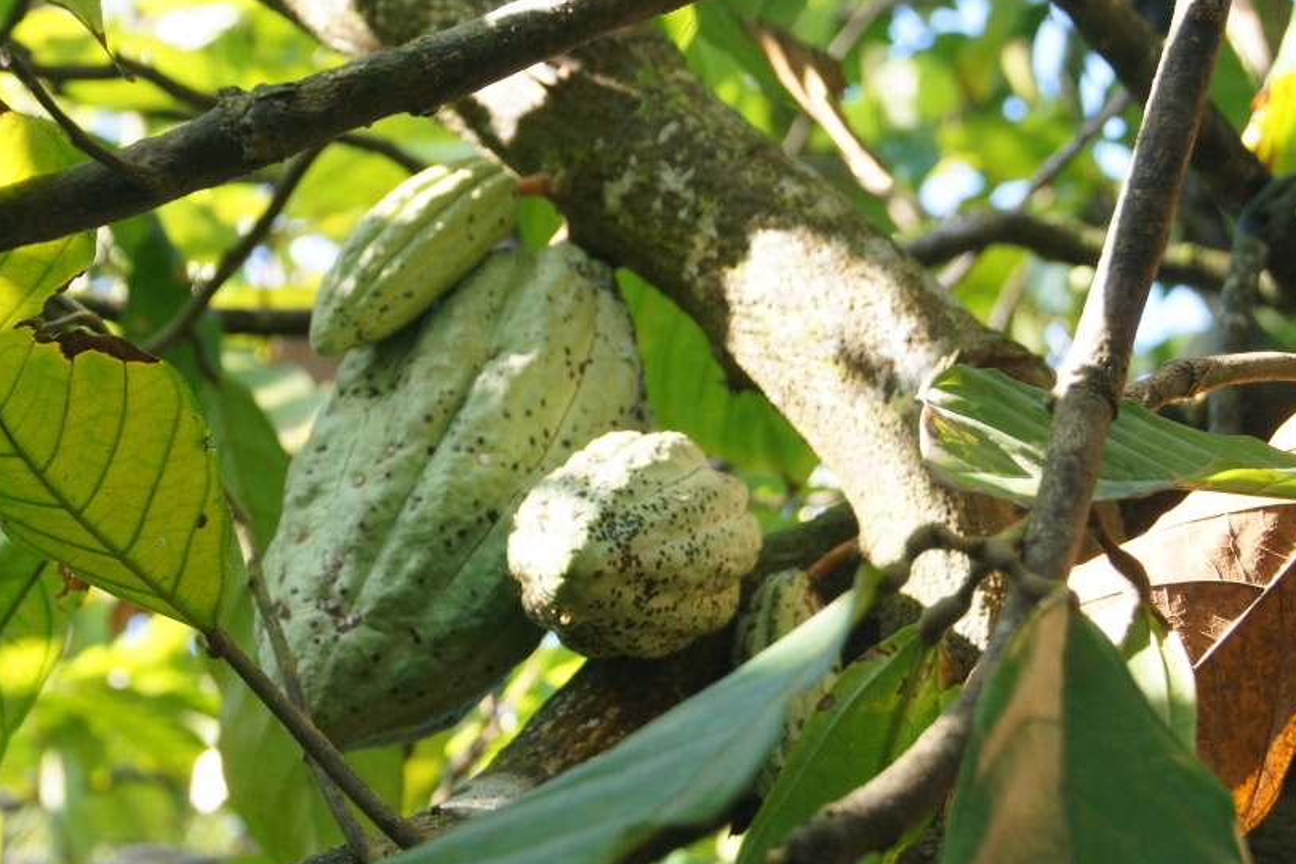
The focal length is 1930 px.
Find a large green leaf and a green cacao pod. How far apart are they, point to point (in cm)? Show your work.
Large green leaf: at (260, 487), depth: about 74.5 cm
Green cacao pod: at (442, 490), depth: about 55.1 cm
Offset in the image plane: about 7.6 cm
Depth offset = 74.5 - 55.1 = 19.4 cm
Total distance = sqrt(offset in the image plane^2 + depth offset^2) = sqrt(7.6^2 + 19.4^2) = 20.8 cm
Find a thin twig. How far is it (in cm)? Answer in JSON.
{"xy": [292, 674], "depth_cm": 52.7}
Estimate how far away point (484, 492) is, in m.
0.552
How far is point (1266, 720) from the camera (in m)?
0.483
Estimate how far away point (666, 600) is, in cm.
52.3
